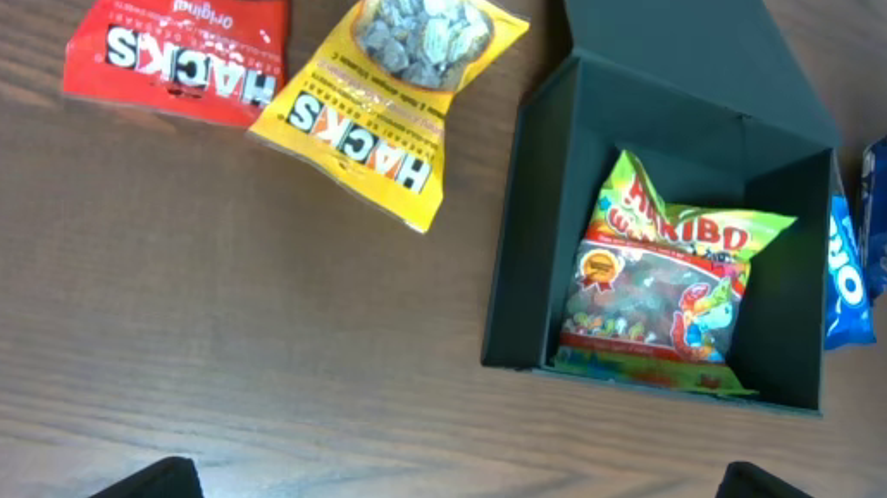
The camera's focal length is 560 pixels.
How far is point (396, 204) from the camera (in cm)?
33.0
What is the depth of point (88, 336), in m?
0.301
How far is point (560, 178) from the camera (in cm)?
30.6
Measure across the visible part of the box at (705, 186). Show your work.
True size ≈ 20.9 cm
Opposite edges: (514, 158), (828, 204)
Apparent size = √((828 - 514)² + (204 - 158)²) = 317 px
